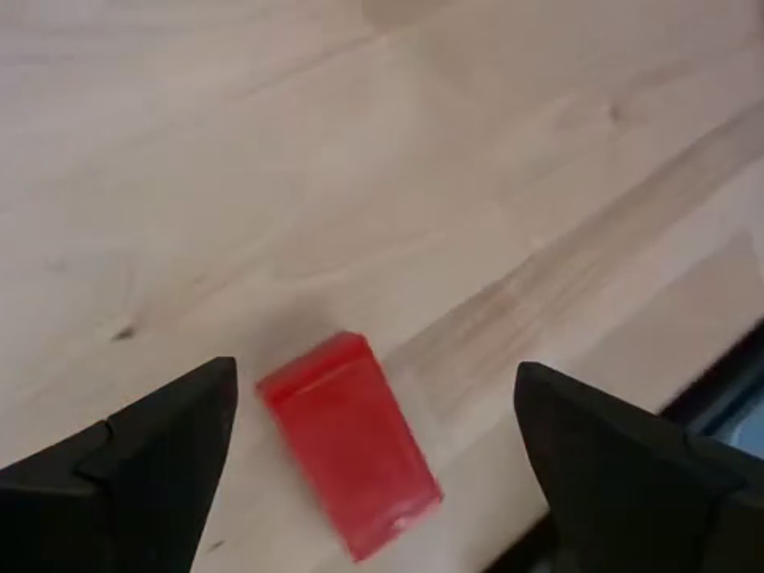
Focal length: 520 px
1. Along the approach axis only, how far from the fingertips to the red block? In centimeters, please.
3.1 centimetres
2. To get the tool pointing straight at the red block, which way do I go and by how much? In centimeters, please.
left: 0.3 centimetres and down: 3.8 centimetres
